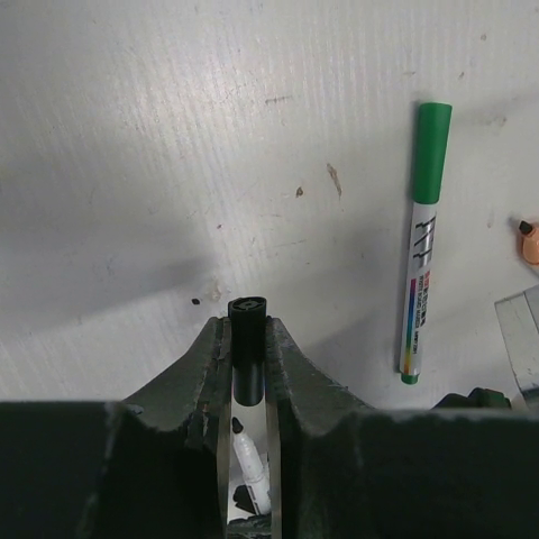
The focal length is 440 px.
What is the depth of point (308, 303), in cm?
19.8
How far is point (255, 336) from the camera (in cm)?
13.6
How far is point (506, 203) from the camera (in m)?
0.221
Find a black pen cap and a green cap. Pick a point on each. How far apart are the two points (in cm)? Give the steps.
Black pen cap: pixel (249, 349), depth ≈ 13.8 cm
Green cap: pixel (431, 154), depth ≈ 18.2 cm
Difference in the image plane ≈ 10.5 cm
Depth difference = 18.2 - 13.8 = 4.4 cm
Distance = √(difference in the image plane² + depth difference²) = √(10.5² + 4.4²) = 11.4 cm
